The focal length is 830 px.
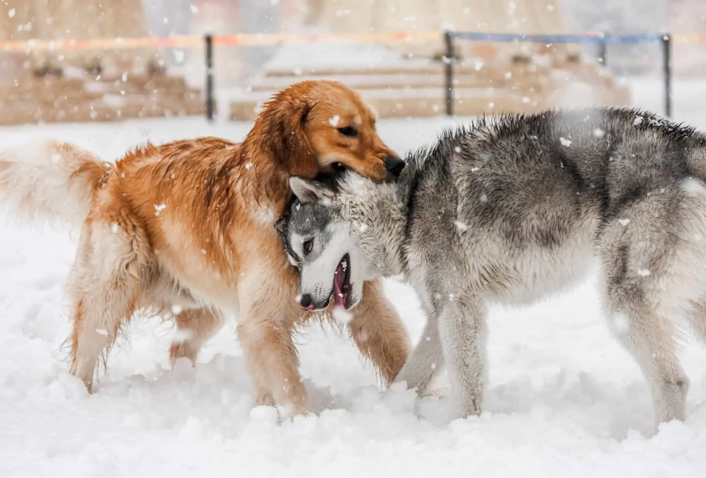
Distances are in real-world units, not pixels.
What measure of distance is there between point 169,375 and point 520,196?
2.76 meters

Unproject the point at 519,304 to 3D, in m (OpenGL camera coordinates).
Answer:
(0.99, -0.39, -4.89)

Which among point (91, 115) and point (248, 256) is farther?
point (91, 115)

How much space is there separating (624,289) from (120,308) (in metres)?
3.24

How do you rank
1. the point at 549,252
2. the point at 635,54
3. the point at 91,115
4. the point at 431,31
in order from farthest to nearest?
the point at 635,54
the point at 431,31
the point at 91,115
the point at 549,252

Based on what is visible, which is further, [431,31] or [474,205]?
[431,31]

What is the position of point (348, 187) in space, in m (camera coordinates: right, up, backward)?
(-0.03, 0.30, -4.86)

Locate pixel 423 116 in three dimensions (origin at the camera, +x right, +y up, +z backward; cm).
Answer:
(133, 233, -1568)

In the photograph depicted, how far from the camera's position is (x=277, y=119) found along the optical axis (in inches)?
187

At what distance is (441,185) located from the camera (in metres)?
4.84

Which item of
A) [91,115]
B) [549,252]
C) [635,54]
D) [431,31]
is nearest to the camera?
[549,252]

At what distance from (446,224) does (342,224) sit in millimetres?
629

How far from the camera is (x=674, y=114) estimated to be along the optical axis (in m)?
16.7

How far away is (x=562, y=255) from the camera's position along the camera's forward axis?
180 inches

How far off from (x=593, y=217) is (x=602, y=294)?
0.42 metres

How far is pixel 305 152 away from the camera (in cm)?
481

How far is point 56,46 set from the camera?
1577cm

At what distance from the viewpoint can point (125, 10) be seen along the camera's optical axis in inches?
703

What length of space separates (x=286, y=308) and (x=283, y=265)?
268 millimetres

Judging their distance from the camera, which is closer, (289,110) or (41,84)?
(289,110)

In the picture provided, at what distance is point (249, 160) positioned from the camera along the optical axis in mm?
4930

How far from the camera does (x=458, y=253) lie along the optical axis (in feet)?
15.3

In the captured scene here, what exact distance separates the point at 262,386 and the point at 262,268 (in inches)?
27.9
